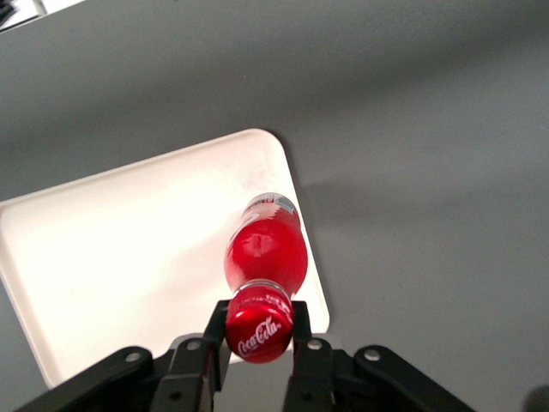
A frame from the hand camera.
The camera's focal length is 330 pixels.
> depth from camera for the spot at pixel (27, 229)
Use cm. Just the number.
39.7
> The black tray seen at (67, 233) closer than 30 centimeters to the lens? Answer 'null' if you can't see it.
null
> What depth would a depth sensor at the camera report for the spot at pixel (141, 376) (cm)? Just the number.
10.1
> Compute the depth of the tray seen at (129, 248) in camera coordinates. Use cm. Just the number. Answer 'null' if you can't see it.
39.7
